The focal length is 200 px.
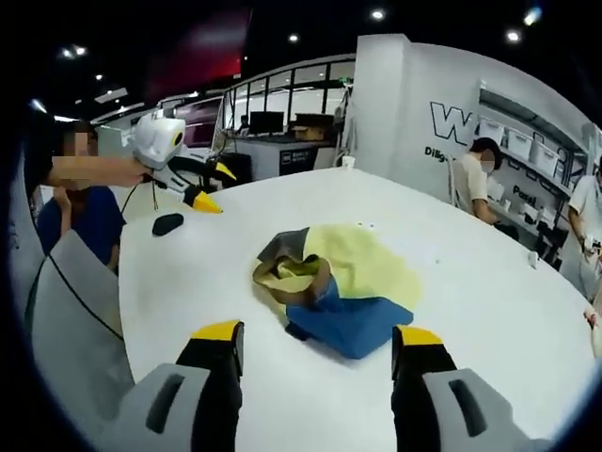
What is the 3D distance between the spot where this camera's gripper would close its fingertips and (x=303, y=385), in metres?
0.138

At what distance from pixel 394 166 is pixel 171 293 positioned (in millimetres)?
2732

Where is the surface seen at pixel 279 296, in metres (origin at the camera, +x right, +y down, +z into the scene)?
(-0.044, 0.086, 0.268)

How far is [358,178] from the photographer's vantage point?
960 millimetres

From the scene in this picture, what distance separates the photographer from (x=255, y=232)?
0.463 m

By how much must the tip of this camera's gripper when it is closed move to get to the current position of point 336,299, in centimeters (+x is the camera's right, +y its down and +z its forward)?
(2.0, 2.7, 11.6)

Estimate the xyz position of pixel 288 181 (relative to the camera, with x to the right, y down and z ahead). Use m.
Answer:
(-0.097, -0.227, 0.818)

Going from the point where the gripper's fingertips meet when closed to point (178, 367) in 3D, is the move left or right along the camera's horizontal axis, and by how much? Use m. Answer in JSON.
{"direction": "left", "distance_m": 0.064}

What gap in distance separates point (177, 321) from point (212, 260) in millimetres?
154

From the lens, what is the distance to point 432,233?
537mm

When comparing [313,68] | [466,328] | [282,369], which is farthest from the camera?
[313,68]

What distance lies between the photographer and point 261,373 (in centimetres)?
19.4

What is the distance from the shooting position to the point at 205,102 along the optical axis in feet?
2.041

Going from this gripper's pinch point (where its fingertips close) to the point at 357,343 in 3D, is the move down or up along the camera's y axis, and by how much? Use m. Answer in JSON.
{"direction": "down", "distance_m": 0.074}

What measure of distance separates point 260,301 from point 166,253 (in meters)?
0.258

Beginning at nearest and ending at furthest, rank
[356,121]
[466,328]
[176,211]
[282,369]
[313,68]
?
1. [282,369]
2. [466,328]
3. [176,211]
4. [356,121]
5. [313,68]

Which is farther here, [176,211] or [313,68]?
[313,68]

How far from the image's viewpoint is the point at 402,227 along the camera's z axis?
1.791 feet

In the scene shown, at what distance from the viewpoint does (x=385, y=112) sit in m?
2.070

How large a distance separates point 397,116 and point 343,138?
0.787 m

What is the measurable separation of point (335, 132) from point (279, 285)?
8.733 feet

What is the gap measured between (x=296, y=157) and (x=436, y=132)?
186.6 cm

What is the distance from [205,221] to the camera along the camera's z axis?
0.487m

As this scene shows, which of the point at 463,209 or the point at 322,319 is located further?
the point at 463,209

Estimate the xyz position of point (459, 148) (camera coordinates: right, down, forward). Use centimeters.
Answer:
(185.3, -108.5, 180.3)

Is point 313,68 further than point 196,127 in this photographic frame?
Yes

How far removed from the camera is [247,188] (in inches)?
27.97
